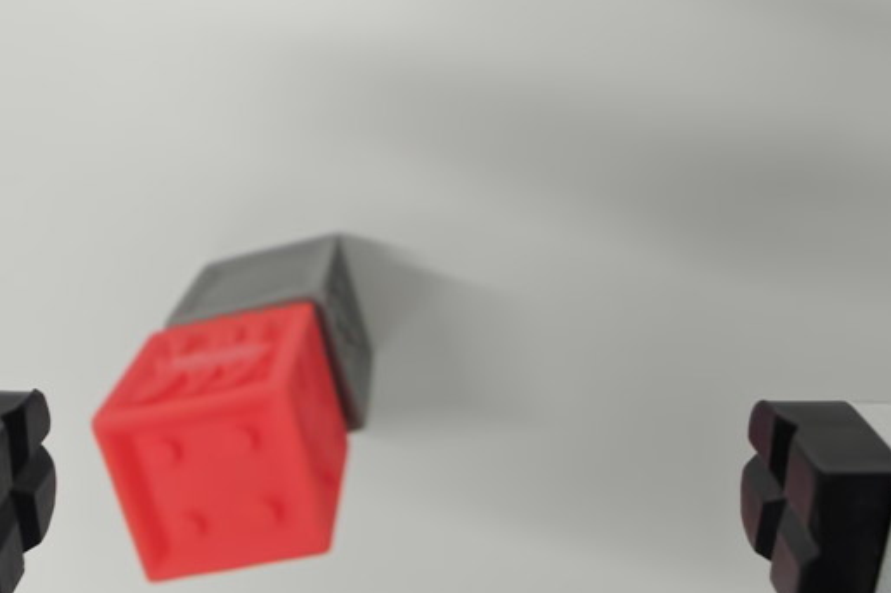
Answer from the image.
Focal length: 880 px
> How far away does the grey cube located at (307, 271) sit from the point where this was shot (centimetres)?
29.9 centimetres
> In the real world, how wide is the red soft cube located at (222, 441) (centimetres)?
7.2 centimetres
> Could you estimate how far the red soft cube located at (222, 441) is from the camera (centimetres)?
23.5 centimetres
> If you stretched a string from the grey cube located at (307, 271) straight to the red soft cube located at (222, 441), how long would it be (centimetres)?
7.7 centimetres
